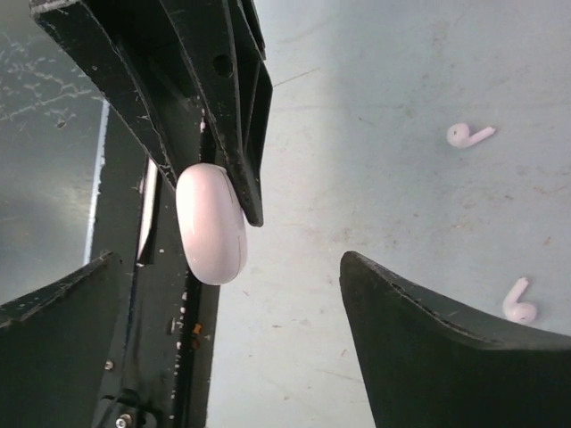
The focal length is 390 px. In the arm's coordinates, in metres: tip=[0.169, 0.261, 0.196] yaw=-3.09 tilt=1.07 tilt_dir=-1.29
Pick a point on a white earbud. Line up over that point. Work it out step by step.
White earbud: pixel (460, 138)
Going straight down, the gripper lands at: (245, 261)
Error right in the picture ~ 0.110 m
Error up in the picture ~ 0.089 m
Picture right, in the arm's axes = (cos(yaw), sin(yaw)) = (cos(-3.09), sin(-3.09)) = (-0.999, -0.052)
Picture up, in the arm's axes = (-sin(yaw), cos(yaw)) = (0.052, -0.999)
Move = error right * picture right + error up * picture up = 0.110 * (-0.999, -0.052) + 0.089 * (0.052, -0.999) = (-0.105, -0.095) m
Goal = tip + move = (0.169, 0.261) + (-0.105, -0.095) = (0.064, 0.166) m
Distance to move = sqrt((-0.105)**2 + (-0.095)**2) = 0.142 m
Lined up already (within 0.02 m)? 0.142 >= 0.02, so no
